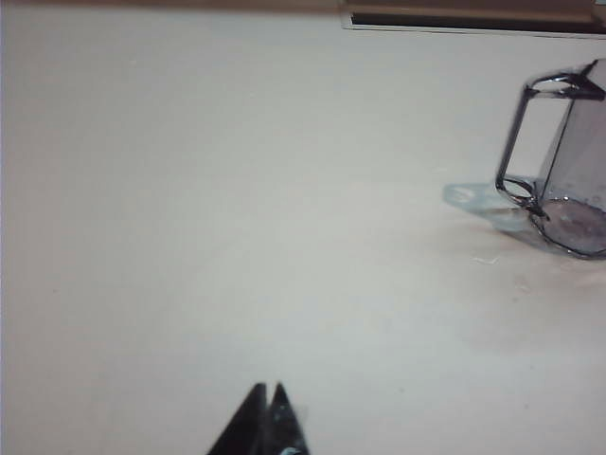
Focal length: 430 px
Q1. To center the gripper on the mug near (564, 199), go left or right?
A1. Right.

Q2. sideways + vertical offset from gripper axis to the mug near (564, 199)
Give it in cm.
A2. It's 16.4 centimetres to the right and 3.4 centimetres down.

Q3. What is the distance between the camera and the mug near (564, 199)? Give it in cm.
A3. 26.7 centimetres, roughly.

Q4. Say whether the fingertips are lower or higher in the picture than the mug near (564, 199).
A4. The fingertips are lower in the picture.

